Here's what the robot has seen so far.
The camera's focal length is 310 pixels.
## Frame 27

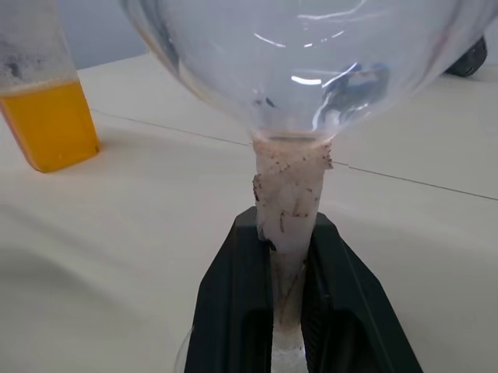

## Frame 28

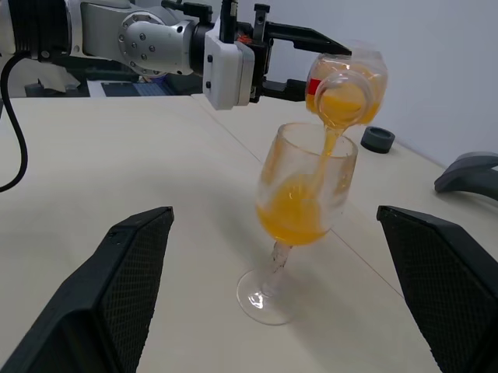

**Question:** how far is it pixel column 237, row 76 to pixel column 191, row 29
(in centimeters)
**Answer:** 6.7 cm

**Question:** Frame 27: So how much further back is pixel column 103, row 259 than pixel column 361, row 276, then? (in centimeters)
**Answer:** 9.3 cm

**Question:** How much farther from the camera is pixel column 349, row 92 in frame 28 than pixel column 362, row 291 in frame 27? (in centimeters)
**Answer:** 15.7 cm

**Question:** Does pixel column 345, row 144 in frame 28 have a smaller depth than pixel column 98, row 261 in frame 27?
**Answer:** no

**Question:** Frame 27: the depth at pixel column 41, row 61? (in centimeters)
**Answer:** 21.2 cm

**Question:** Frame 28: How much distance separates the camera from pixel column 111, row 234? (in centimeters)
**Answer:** 7.6 cm

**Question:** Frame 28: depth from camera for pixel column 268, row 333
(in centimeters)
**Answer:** 27.2 cm

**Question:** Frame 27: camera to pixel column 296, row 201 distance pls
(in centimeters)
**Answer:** 6.6 cm

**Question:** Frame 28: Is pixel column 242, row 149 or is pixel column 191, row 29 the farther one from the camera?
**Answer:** pixel column 242, row 149

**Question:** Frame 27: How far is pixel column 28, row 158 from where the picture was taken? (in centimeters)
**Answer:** 24.2 cm

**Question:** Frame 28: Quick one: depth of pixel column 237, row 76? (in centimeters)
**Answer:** 24.3 cm

